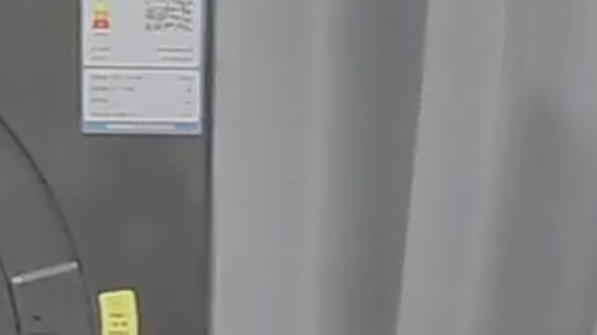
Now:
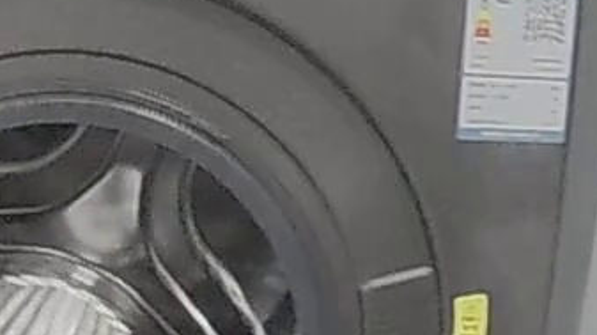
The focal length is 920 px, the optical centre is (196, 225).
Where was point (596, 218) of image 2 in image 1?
[405, 216]
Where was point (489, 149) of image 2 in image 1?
[120, 141]
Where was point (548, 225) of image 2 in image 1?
[197, 218]
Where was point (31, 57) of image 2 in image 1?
out of view
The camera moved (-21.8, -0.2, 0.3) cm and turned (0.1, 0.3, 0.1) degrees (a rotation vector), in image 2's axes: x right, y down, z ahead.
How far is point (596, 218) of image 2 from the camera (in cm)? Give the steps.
Same point in image 1: (405, 216)
Lens distortion: too large to triangulate
Depth ≈ 96.2 cm
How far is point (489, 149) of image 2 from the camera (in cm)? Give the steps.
Same point in image 1: (120, 141)
Lens distortion: too large to triangulate
Depth ≈ 52.5 cm
